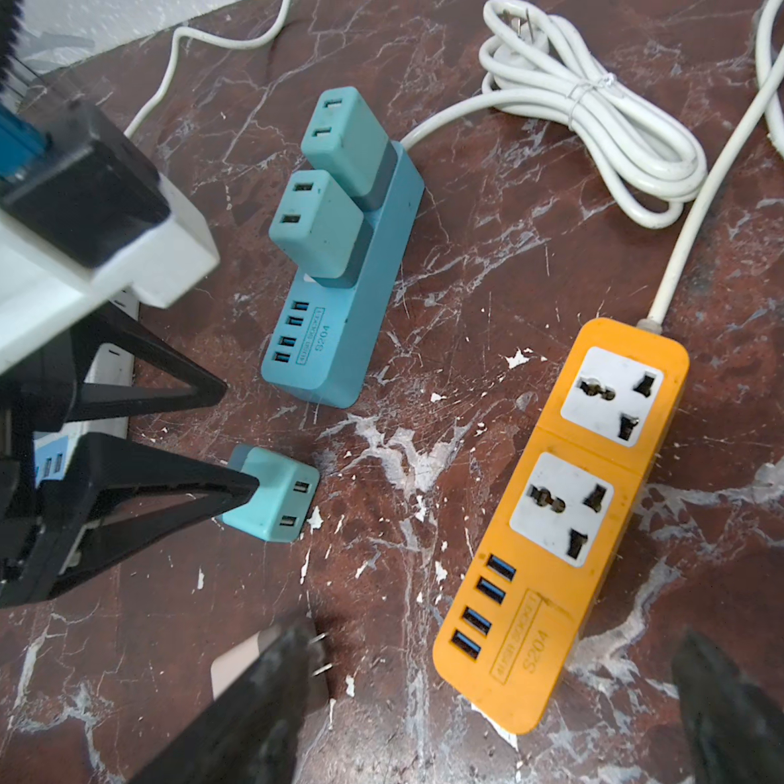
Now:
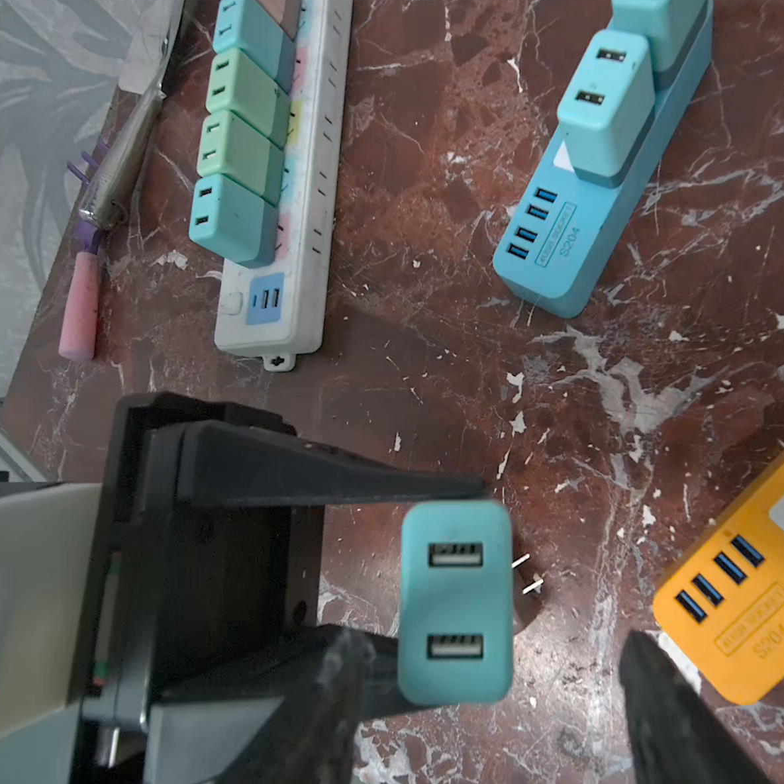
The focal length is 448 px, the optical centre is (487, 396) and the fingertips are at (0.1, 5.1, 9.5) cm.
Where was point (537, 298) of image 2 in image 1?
[308, 394]
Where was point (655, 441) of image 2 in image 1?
[435, 495]
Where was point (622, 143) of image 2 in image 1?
[337, 250]
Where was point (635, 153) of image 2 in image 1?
[361, 258]
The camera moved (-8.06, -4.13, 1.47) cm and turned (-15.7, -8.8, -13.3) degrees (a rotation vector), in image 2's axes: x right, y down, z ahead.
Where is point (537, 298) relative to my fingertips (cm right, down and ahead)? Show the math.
In image 1: (308, 394)
Lens distortion: small
Without the rotation = (308, 394) rotated by (15.7, 8.8, 13.3) degrees = (396, 238)
Parallax in x = 396 − 537 = -141 px
Pixels from centre = 396 − 487 = -91 px
Depth = (focal length × move right − pixels from centre × move ahead) ÷ parallax = (448 × (-8.06) − (-91) × 1.47) ÷ (-141) = (-3610.88 − (-133.77)) ÷ (-141) = -3477.11 ÷ (-141) = 24.7 cm
Right of the camera ≈ 2.8 cm
Down from the camera ≈ -5.0 cm
From the fingertips = (right, down, depth) − fingertips = (2.8, -5.0, 24.7) − (0.1, 5.1, 9.5) = (2.7, -10.1, 15.2) cm
Between the fingers? no
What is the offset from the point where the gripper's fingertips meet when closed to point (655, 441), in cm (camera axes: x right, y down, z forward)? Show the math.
In image 1: (435, 495)
Lens distortion: small
Without the rotation = (435, 495) rotated by (15.7, 8.8, 13.3) degrees = (497, 365)
Parallax in x = 497 − 655 = -158 px
Pixels from centre = 497 − 487 = 10 px
Depth = (focal length × move right − pixels from centre × move ahead) ÷ parallax = (448 × (-8.06) − 10 × 1.47) ÷ (-158) = (-3610.88 − 14.7) ÷ (-158) = -3625.58 ÷ (-158) = 22.9 cm
Right of the camera = (x − centre x) × depth ÷ focal length = (655 − 487) × 22.9 ÷ 448 = 8.6 cm
Down from the camera = (y − centre y) × depth ÷ focal length = (441 − 396) × 22.9 ÷ 448 = 2.3 cm
From the fingertips = (right, down, depth) − fingertips = (8.6, 2.3, 22.9) − (0.1, 5.1, 9.5) = (8.5, -2.8, 13.4) cm
Between the fingers? no
